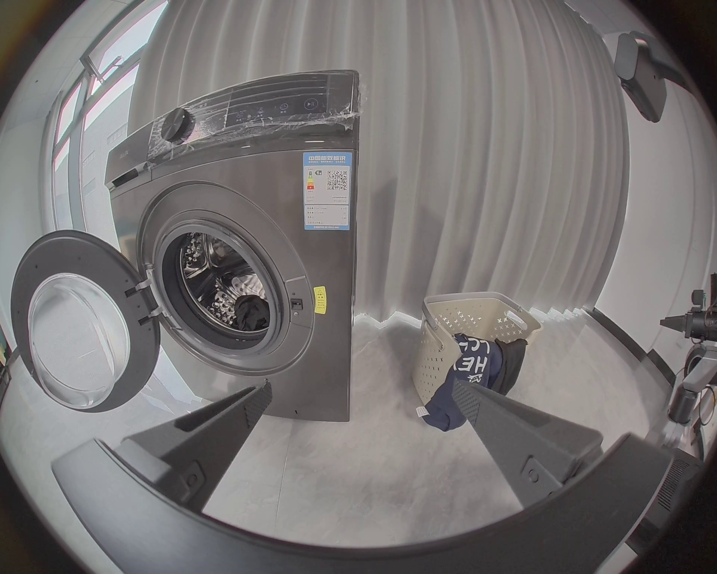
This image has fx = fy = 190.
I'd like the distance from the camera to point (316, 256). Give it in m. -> Approx. 0.297 metres
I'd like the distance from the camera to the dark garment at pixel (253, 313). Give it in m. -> Approx. 0.507 metres
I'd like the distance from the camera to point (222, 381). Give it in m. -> Approx. 0.467 metres
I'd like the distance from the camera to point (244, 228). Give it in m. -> Approx. 0.285 metres
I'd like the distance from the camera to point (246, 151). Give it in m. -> Approx. 0.219 metres
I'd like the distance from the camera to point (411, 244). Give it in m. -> Approx. 0.931 metres
